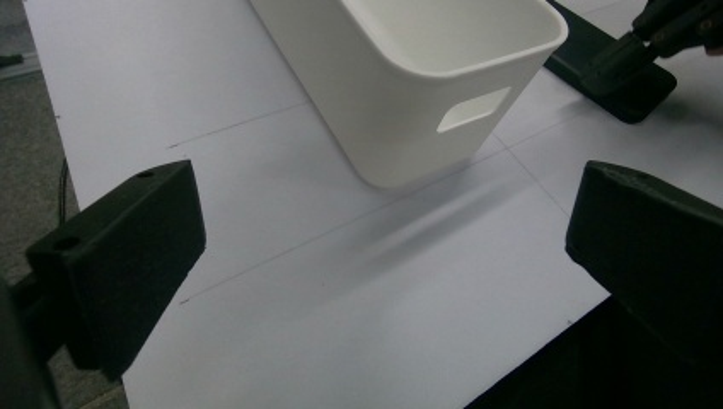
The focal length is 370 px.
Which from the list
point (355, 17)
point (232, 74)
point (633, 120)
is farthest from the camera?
point (633, 120)

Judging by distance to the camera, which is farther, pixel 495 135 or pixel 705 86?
pixel 705 86

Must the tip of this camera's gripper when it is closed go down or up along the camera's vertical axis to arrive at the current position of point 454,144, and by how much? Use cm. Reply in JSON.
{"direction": "up", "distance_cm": 2.9}

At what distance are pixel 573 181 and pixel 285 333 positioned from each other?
208 millimetres

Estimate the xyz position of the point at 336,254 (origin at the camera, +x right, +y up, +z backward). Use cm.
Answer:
(-1.3, -2.7, -20.0)

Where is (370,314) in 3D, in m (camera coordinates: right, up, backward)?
(0.005, -0.055, -0.186)

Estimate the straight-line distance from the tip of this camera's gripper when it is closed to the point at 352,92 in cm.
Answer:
9.2

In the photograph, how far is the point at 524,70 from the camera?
166mm

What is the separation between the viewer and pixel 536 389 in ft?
0.58

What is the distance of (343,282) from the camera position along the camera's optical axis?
19.3 cm

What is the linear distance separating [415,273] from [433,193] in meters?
0.05

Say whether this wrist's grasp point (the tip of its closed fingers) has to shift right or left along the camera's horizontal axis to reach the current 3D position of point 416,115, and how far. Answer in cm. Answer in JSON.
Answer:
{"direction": "right", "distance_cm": 1.9}

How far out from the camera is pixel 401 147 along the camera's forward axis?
180mm

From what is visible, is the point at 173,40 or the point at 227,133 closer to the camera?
the point at 227,133

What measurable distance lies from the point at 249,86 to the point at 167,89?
0.05 metres

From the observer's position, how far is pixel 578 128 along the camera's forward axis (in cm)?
27.5

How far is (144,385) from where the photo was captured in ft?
0.52

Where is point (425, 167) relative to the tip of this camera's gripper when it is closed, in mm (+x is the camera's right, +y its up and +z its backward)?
(32, 17, -107)

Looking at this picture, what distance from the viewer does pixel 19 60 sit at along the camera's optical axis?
43.18 inches

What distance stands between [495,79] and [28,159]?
1.20 meters

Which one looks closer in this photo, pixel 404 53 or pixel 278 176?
pixel 278 176

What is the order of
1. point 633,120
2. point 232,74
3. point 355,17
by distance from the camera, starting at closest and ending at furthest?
point 355,17 → point 232,74 → point 633,120

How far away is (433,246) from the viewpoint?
0.21 m

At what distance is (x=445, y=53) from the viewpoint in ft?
0.81

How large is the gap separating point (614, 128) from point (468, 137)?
15.4cm

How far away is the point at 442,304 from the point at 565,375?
69 mm

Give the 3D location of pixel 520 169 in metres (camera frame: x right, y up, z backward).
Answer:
(0.107, 0.024, -0.247)
